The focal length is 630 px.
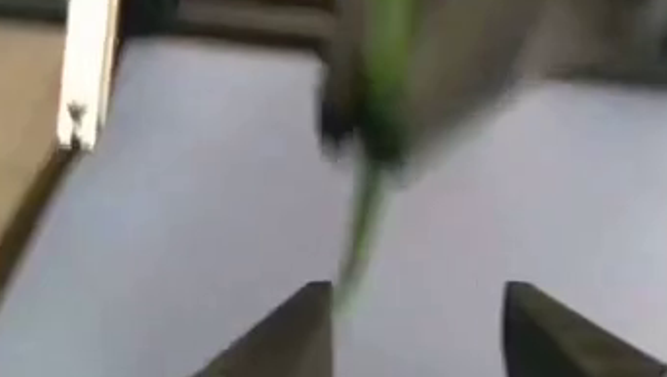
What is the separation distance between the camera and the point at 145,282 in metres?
0.279

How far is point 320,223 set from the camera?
0.309m

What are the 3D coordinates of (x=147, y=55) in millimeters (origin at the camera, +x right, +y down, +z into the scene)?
(-117, -83, 403)

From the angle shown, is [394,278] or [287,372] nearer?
[287,372]

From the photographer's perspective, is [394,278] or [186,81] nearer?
[394,278]

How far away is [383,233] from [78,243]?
0.142 meters

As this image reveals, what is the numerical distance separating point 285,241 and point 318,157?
0.210ft

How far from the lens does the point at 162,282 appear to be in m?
0.279

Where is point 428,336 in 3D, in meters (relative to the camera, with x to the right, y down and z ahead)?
(0.041, 0.063, 0.265)

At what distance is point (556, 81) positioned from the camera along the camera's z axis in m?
0.416

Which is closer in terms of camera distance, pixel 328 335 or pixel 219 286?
pixel 328 335

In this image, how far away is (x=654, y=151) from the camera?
0.365 metres

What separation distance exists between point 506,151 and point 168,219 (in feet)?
0.621

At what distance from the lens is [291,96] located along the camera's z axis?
38.4 centimetres

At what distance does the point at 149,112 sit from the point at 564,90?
26.0 centimetres

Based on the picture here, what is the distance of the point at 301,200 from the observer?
1.053 feet

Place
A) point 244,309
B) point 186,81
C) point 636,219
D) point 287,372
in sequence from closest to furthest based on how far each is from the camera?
1. point 287,372
2. point 244,309
3. point 636,219
4. point 186,81

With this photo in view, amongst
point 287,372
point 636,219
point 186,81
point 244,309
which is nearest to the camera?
point 287,372

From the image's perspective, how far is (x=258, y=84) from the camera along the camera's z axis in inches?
15.37

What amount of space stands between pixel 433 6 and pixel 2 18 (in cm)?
42.8

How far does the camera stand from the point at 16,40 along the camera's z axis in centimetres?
41.5

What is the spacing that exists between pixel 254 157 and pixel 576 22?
0.890 feet

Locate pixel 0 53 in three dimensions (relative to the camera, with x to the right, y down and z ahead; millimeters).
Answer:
(-207, -84, 401)
